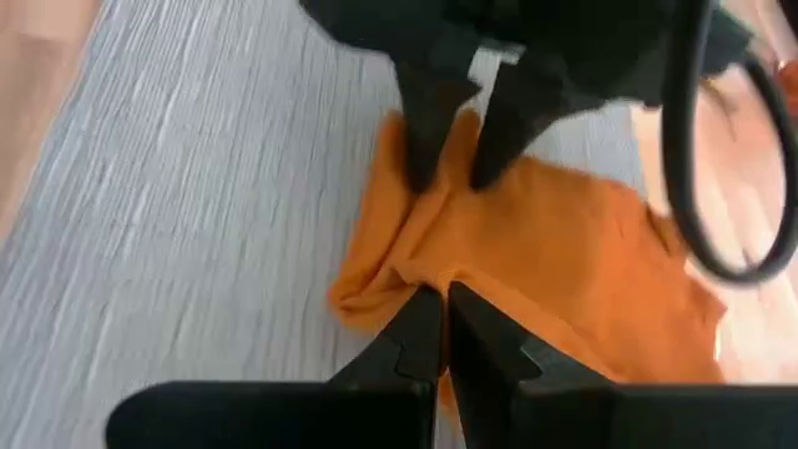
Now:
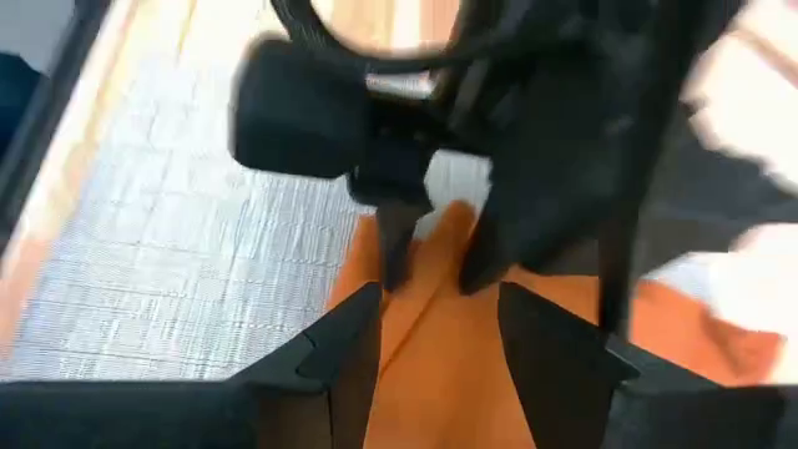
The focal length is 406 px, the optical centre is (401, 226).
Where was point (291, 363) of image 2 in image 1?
on the gripper
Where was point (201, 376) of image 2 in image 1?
[189, 278]
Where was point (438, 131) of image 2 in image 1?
moved
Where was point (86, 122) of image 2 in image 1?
out of view
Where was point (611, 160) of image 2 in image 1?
moved
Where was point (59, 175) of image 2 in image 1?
out of view
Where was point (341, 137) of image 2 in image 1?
moved
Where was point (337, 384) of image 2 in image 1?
on the gripper
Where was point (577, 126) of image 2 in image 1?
moved
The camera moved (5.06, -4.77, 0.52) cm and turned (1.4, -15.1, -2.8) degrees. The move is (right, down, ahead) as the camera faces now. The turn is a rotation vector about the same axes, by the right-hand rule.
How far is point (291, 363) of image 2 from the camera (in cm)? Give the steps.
Same point in image 1: it moves with the camera, so can't triangulate
Depth by eye ≈ 6.2 cm
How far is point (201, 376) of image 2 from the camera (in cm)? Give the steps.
Same point in image 1: (189, 278)
Lens distortion: small
Corrected for the turn = (189, 278) rotated by (-1.4, 15.1, 2.8) degrees = (309, 276)
Shift in x = 309 - 201 = 108 px
Pixels from centre = 309 - 401 = -92 px
Depth = (focal length * move right - pixels from centre * move ahead) / shift = (406 * 5.06 - (-92) * 0.52) / 108 = (2054.36 - (-47.84)) / 108 = 2102.2 / 108 = 19.5 cm
